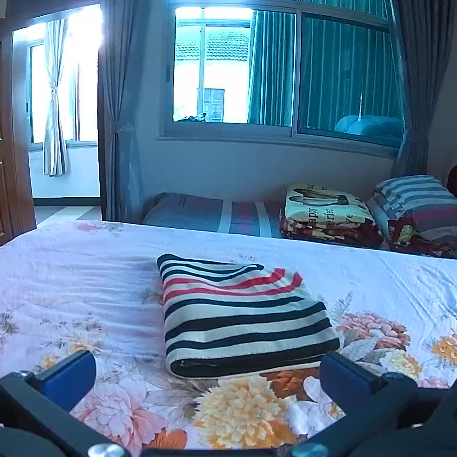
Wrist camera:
**Question:** Confirm or deny: the striped garment seen at (241, 318) is wider than 12 cm. (yes/no)
**Answer:** Yes.

**Question:** Between the striped garment seen at (241, 318) and the flowered bed sheet seen at (32, 290), what's closest to the camera? Reply in plain English.
**Answer:** The nearer one is the striped garment.

**Question:** How far is the flowered bed sheet seen at (32, 290) from the striped garment seen at (241, 318)? Reply in plain English.
**Answer:** It's about 39.5 cm.

